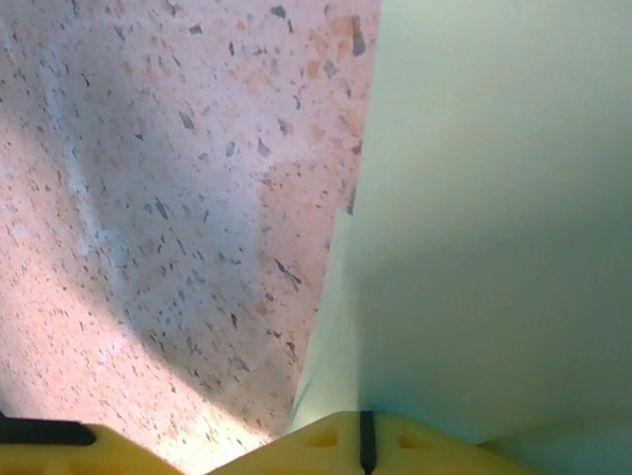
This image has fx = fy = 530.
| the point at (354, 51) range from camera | 0.07 m |
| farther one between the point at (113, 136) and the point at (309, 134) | the point at (113, 136) |
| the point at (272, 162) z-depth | 0.09 m |
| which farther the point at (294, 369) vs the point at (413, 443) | the point at (294, 369) |
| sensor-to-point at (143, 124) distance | 0.11 m |
